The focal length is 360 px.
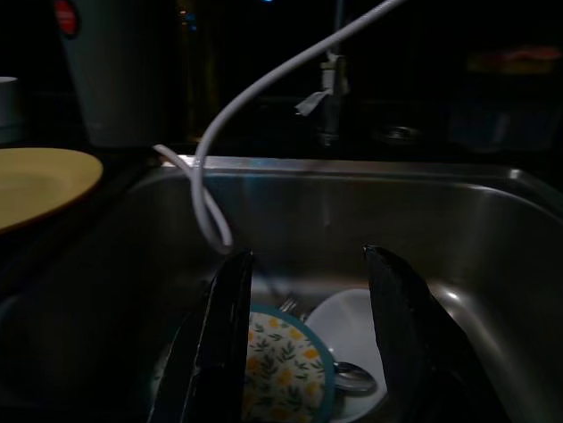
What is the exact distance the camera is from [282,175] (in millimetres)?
520

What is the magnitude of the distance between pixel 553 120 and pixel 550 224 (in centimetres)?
18.1

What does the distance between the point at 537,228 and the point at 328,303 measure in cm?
27.4

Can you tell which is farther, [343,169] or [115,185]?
[343,169]

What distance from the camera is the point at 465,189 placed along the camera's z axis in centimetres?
50.7

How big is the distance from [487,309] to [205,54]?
52.2 centimetres

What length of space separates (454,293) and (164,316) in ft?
1.400

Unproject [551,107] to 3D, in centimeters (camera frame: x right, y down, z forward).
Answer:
(37.4, -14.4, 50.0)

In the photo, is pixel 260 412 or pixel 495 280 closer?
pixel 260 412

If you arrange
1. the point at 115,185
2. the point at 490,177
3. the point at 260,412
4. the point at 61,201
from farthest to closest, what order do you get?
the point at 490,177
the point at 115,185
the point at 260,412
the point at 61,201

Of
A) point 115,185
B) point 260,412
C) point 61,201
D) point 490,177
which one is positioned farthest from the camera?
point 490,177

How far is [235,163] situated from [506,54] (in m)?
0.386

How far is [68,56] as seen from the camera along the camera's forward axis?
464 millimetres

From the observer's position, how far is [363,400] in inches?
16.13

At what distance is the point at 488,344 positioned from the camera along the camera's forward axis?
0.477m

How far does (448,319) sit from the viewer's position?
0.249 feet

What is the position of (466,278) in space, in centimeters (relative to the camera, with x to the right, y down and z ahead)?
(27.1, 9.9, 53.3)

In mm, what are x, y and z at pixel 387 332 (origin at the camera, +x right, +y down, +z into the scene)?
(25, 29, 87)

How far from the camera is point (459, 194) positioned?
511mm

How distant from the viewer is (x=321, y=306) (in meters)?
0.501

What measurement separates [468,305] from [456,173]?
0.192 m

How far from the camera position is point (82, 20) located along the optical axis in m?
0.426
